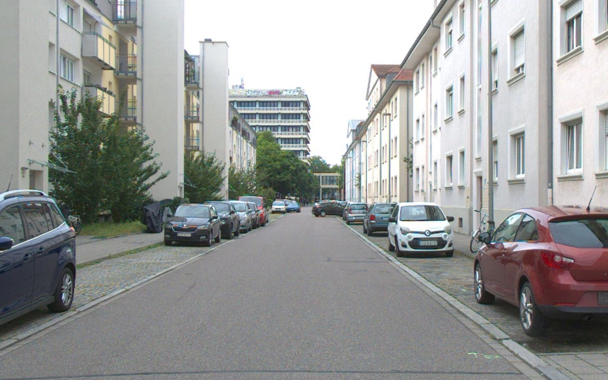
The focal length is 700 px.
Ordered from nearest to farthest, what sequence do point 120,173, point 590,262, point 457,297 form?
point 590,262, point 457,297, point 120,173

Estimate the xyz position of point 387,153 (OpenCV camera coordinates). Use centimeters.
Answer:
(753, -316, 6335)

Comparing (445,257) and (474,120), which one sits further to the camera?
(474,120)

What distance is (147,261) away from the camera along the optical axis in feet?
61.0

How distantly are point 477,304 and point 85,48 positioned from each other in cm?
3352

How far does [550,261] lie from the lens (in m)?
7.69

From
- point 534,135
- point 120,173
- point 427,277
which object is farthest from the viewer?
point 120,173

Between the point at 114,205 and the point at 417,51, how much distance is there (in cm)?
1981

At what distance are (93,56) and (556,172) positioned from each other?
27735mm

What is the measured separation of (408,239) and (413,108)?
29551 millimetres

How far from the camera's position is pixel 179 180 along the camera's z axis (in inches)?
1792

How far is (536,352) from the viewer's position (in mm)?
6908

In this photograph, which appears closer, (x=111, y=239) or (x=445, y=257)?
(x=445, y=257)

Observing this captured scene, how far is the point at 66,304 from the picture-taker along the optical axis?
10.3 m

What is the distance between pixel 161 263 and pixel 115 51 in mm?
27434

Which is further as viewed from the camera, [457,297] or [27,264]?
[457,297]

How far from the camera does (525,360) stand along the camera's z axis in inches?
262

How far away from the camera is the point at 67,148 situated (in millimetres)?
29244

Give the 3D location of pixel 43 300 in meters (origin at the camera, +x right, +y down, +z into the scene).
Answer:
(-3.62, 1.46, 9.95)

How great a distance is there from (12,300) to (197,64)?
6271cm

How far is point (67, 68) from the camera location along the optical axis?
37785mm

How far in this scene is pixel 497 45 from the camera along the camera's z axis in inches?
958

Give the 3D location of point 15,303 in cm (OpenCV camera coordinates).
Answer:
(-349, 130, 863)
